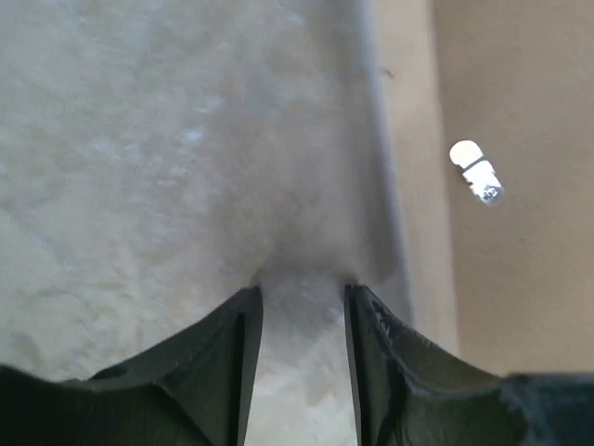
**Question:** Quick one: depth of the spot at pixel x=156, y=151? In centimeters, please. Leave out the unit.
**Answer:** 13.2

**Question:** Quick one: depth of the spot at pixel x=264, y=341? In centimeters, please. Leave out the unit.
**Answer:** 16.1

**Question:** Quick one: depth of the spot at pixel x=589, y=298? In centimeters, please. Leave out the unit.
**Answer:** 14.6

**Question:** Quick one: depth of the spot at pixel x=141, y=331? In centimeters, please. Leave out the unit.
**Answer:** 16.1

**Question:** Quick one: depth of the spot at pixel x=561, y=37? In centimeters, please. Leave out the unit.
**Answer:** 11.3

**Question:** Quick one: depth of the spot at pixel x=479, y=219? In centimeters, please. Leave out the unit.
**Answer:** 13.5

